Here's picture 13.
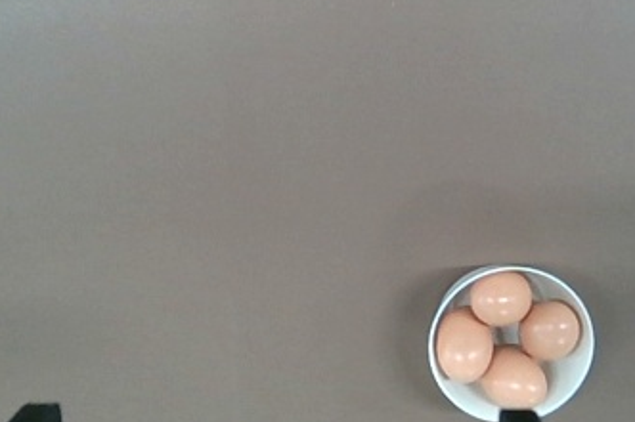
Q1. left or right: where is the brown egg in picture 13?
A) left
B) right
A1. B

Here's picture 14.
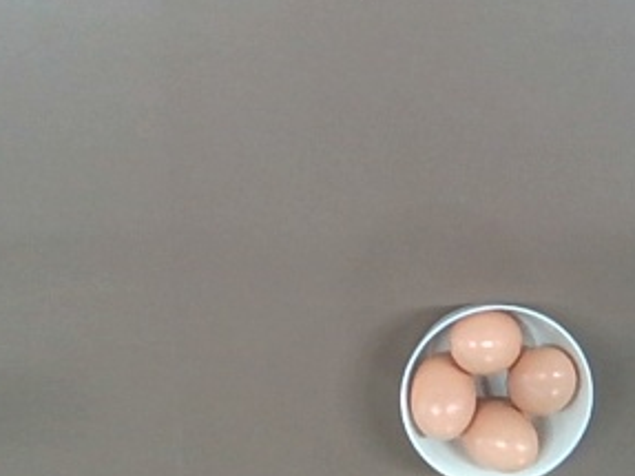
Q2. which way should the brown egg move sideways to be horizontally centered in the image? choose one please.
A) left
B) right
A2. A

